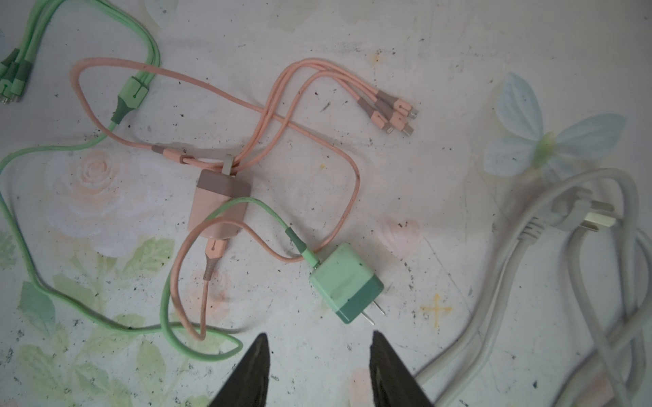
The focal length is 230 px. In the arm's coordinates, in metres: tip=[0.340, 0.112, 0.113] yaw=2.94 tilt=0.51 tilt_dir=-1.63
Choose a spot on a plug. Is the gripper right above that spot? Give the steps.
Plug: at (345, 282)
Going straight down, the gripper lands at: (325, 291)
Gap right in the image ≈ 0.015 m
Gap up in the image ≈ 0.007 m
Image right, in the arm's axes = (cos(yaw), sin(yaw)) = (cos(2.94), sin(2.94)) = (-0.980, 0.200)
Image up, in the arm's axes = (-sin(yaw), cos(yaw)) = (-0.200, -0.980)
Move = gap right × image right + gap up × image up = 0.015 × (-0.980, 0.200) + 0.007 × (-0.200, -0.980) = (-0.016, -0.004) m
Target = tip + move = (0.340, 0.112) + (-0.016, -0.004) = (0.324, 0.108) m
Distance to move = √((-0.016)² + (-0.004)²) = 0.016 m
Lined up (within 0.02 m)? 0.016 < 0.02, so yes
